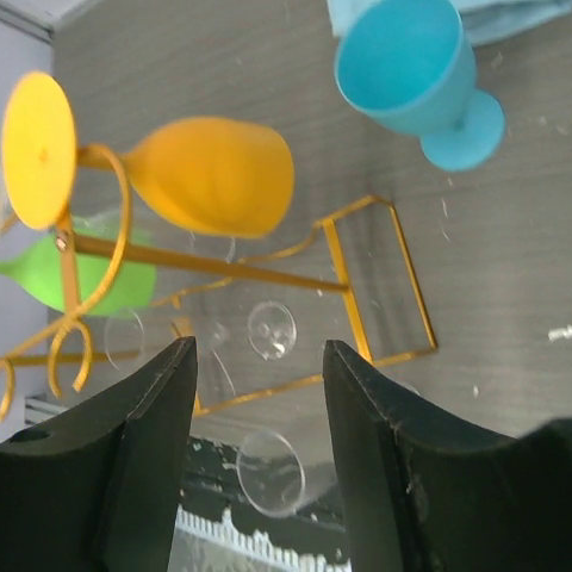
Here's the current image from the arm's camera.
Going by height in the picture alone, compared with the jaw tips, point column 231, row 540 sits lower.
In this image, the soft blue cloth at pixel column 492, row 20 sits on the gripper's right.
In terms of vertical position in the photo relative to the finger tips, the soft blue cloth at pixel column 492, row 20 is further up.
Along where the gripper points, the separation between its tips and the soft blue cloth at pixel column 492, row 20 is 0.36 meters.
